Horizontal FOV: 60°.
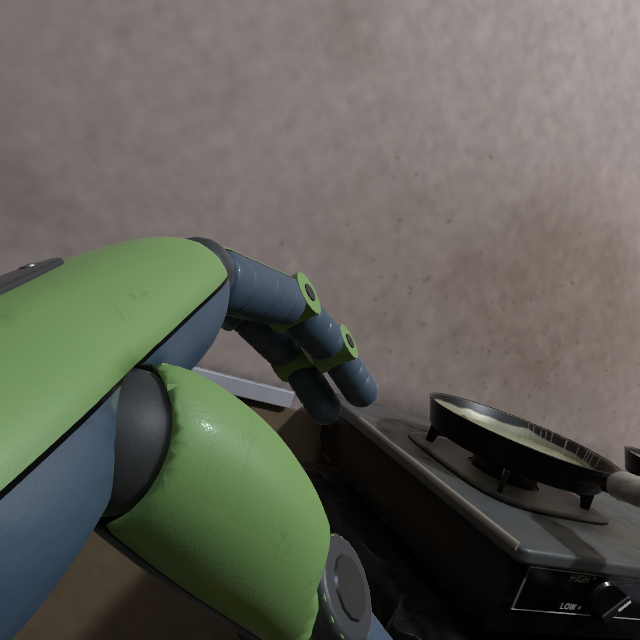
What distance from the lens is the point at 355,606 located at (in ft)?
0.35

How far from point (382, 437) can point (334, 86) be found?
1.644ft

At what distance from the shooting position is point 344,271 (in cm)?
86.7

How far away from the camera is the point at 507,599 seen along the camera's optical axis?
50.6cm

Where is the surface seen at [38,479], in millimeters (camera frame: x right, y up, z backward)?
(-31, -17, -60)

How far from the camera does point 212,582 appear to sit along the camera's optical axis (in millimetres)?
86

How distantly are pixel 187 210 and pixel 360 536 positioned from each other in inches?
18.78

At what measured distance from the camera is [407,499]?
64.8 cm

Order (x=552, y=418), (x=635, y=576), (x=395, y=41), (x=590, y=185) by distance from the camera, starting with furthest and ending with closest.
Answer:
1. (x=552, y=418)
2. (x=590, y=185)
3. (x=395, y=41)
4. (x=635, y=576)

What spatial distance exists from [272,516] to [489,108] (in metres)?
0.95

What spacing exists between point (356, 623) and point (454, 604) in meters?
0.53

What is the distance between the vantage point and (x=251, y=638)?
0.328 feet

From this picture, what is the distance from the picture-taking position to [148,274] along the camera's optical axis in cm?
9.7

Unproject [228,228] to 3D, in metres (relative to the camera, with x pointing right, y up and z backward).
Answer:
(-0.130, 0.130, -0.786)

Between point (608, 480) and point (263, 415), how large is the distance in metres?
0.49

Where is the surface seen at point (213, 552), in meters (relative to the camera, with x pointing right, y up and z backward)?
(-0.016, -0.035, -0.083)

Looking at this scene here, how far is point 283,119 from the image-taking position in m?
0.79

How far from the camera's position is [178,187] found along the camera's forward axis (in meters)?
0.75

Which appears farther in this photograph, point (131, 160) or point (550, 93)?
point (550, 93)

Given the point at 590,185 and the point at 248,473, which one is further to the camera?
the point at 590,185

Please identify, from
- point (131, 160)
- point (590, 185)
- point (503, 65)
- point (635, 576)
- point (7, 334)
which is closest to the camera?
point (7, 334)

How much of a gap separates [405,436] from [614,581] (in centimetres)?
28.4
